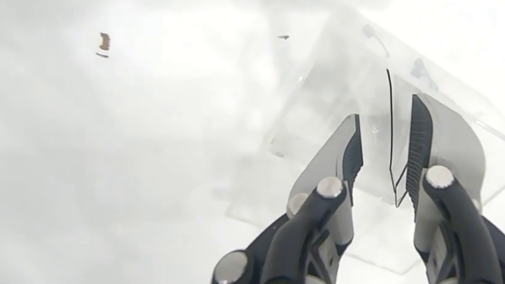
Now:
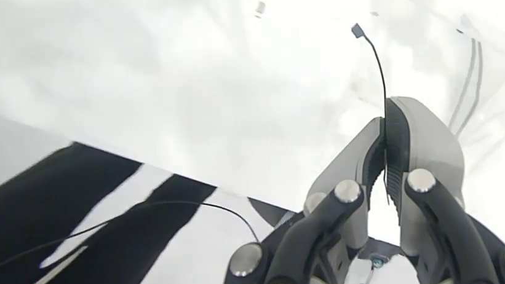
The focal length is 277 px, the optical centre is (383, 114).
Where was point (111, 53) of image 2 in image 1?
out of view
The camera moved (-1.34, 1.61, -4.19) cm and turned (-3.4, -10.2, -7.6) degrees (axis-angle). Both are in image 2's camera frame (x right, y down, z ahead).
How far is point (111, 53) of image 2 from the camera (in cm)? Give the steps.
Same point in image 1: out of view, so can't triangulate
Depth ≈ 22.3 cm
